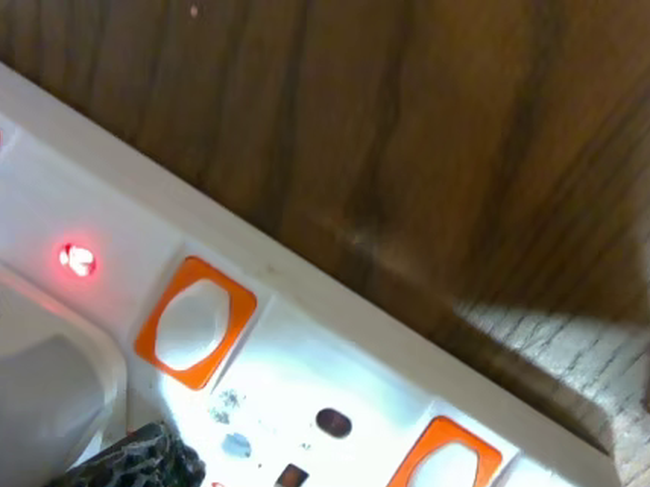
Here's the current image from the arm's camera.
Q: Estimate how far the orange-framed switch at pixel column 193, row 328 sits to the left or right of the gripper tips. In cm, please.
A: left 3.6 centimeters
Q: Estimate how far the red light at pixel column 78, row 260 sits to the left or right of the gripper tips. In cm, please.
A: left 5.6 centimeters
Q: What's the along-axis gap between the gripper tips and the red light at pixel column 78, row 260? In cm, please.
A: 0.7 centimeters
